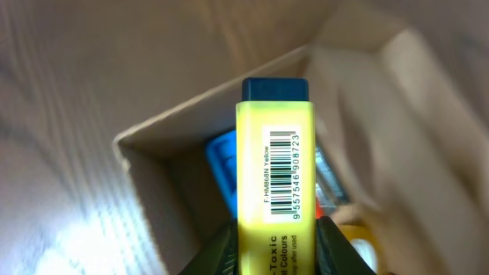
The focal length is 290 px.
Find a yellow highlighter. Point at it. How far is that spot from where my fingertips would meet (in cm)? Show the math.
Where the fingertips would meet: at (278, 239), depth ≈ 9.5 cm
Yellow highlighter: at (274, 109), depth ≈ 8.7 cm
Forward = object depth − fingertip depth = 8.7 − 9.5 = -0.8 cm
Right of the fingertips ≈ -0.1 cm
Down from the fingertips ≈ -4.3 cm
Total distance = √(forward² + right² + down²) = √((-0.8)² + (-0.1)² + (-4.3)²) = 4.4 cm
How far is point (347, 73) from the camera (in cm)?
29.8
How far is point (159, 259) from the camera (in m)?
0.147
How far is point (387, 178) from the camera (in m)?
0.272
